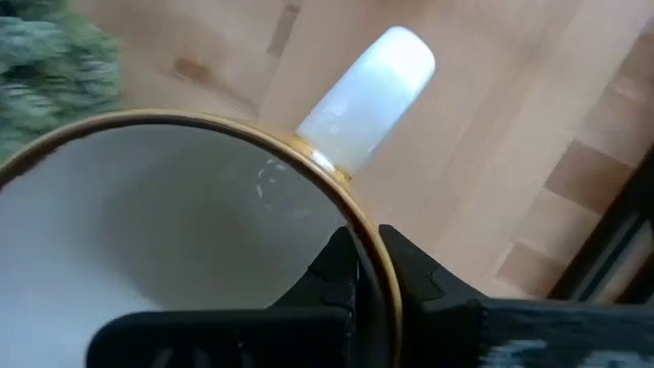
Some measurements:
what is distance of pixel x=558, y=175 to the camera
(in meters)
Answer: 0.269
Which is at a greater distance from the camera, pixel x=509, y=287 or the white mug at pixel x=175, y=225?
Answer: pixel x=509, y=287
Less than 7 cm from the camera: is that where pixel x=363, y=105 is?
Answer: no
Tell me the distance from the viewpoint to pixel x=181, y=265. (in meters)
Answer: 0.123
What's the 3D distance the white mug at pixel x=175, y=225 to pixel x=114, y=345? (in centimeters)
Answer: 8.6
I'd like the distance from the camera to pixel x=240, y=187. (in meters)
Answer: 0.112
